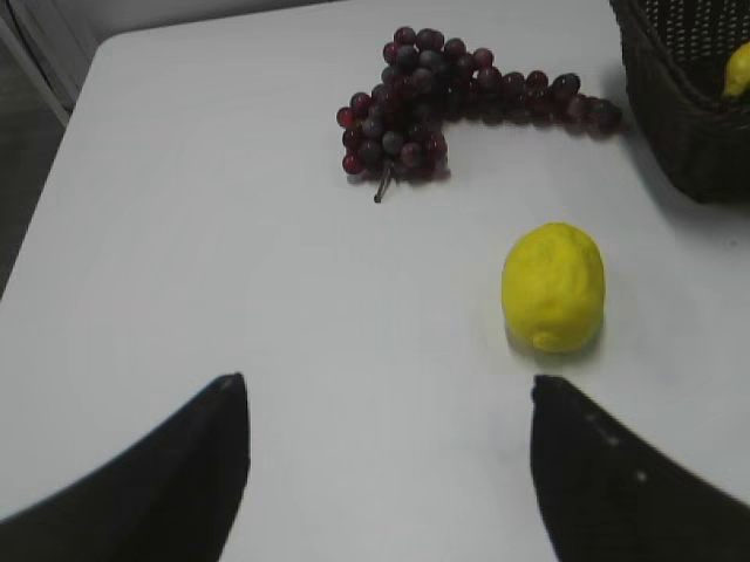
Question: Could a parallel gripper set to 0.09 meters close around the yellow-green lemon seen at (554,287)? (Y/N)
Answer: Y

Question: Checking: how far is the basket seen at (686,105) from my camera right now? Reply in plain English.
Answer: About 0.355 meters.

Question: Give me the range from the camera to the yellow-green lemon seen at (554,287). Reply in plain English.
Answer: The camera is 0.331 meters from the yellow-green lemon seen at (554,287).

